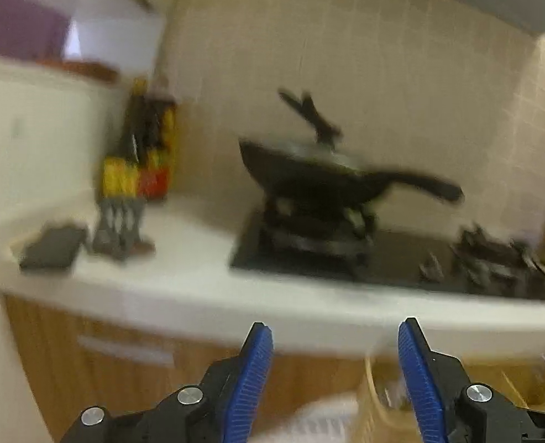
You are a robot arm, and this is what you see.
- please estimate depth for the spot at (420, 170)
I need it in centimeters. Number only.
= 89.7
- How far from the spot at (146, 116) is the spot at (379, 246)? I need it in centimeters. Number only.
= 57.1
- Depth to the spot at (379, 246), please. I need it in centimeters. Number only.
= 64.5
